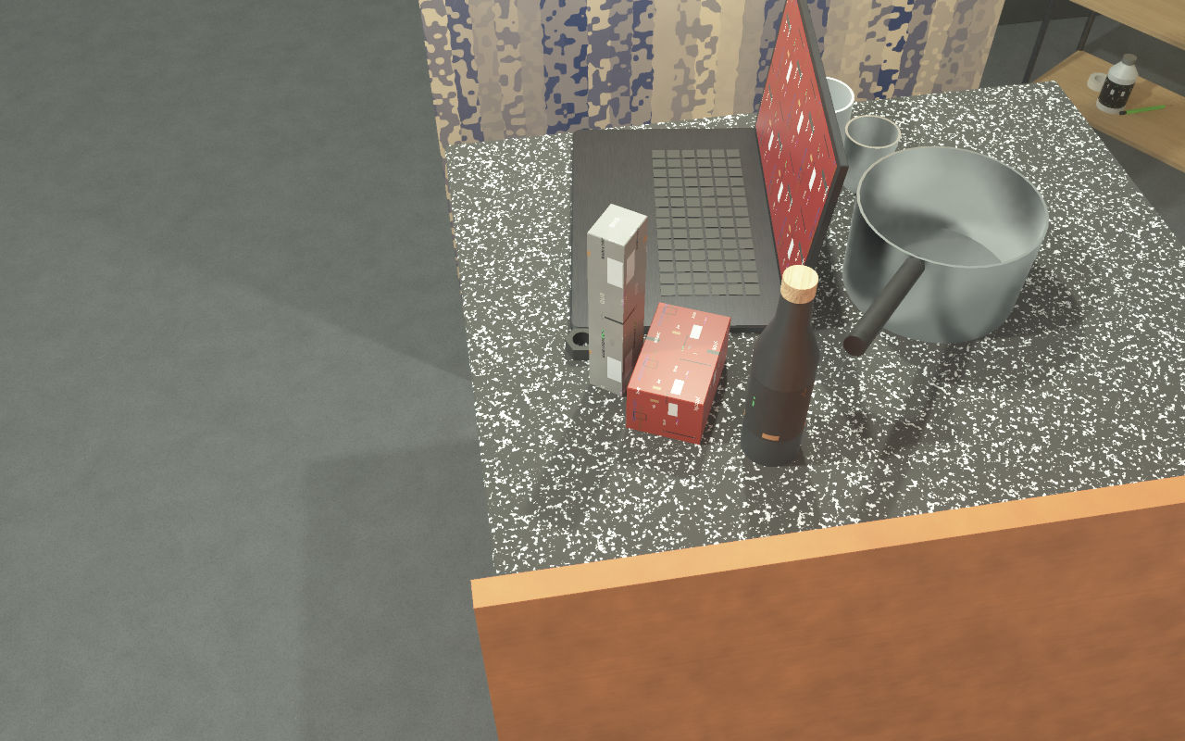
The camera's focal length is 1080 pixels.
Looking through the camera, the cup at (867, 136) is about 4.4 feet away.
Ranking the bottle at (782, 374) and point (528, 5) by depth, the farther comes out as point (528, 5).
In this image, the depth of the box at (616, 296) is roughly 3.4 feet.
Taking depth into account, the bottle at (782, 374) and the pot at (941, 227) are 1.5 feet apart.
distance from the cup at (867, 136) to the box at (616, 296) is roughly 1.6 feet
